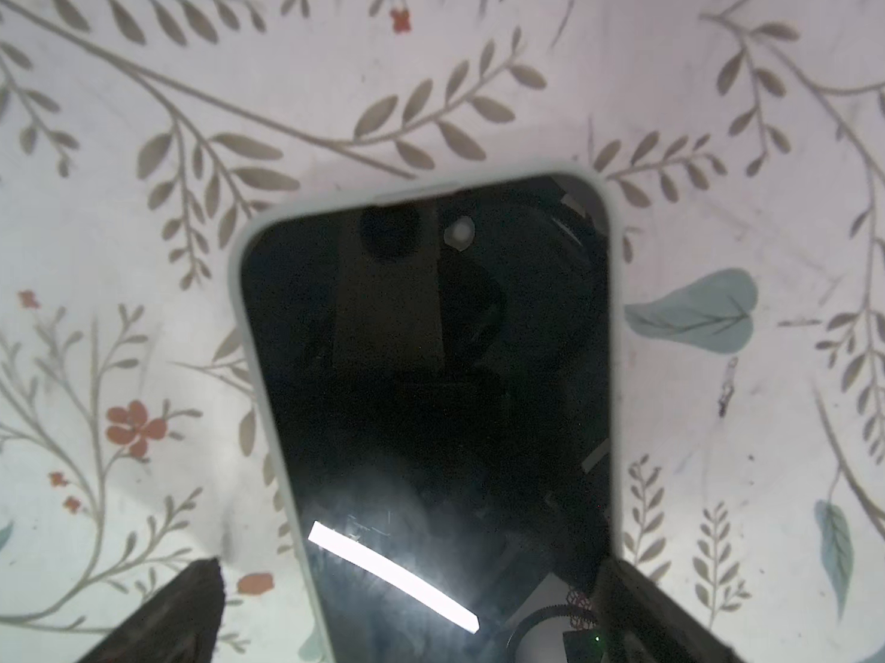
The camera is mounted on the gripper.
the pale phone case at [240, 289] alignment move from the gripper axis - Left by 3 cm, up by 6 cm
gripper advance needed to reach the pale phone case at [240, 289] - 2 cm
